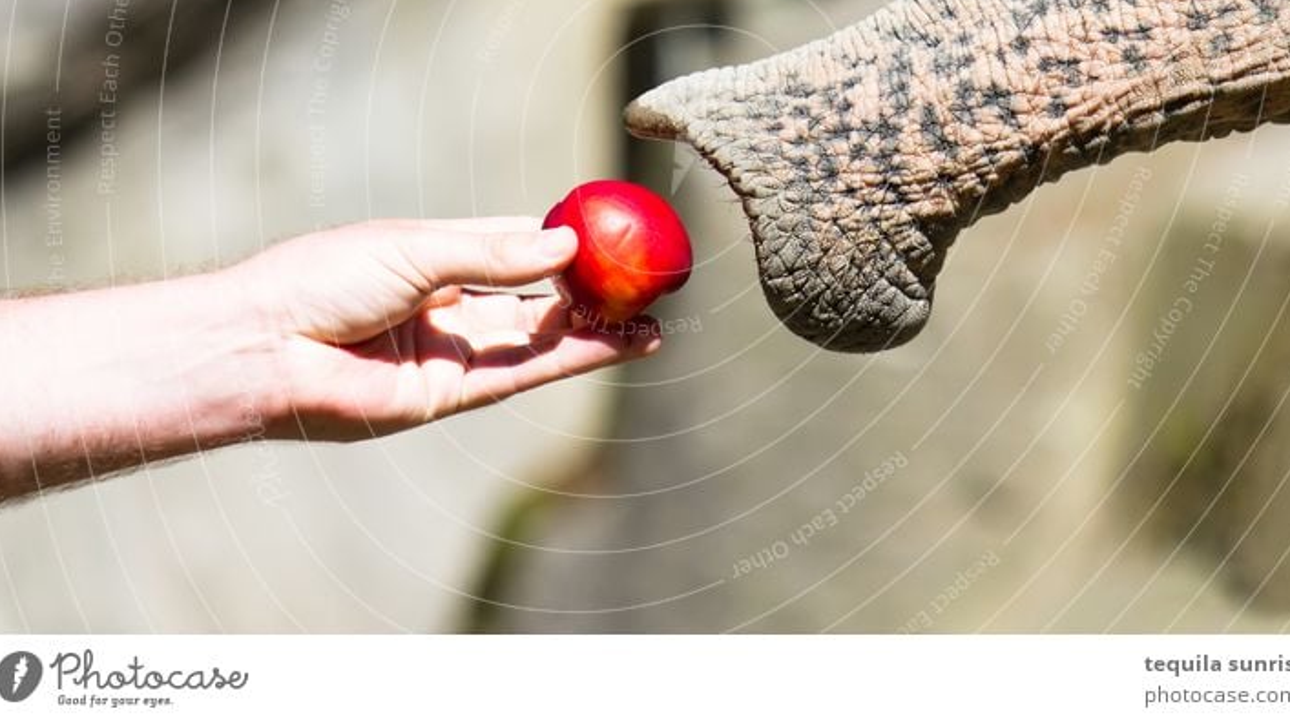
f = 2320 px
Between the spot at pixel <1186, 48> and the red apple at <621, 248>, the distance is 254 mm.
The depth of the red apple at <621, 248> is 997 mm.
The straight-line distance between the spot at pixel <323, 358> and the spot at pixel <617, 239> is 147 mm.
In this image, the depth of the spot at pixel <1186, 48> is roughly 907 mm.
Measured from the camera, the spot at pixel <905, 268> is 963 mm away.
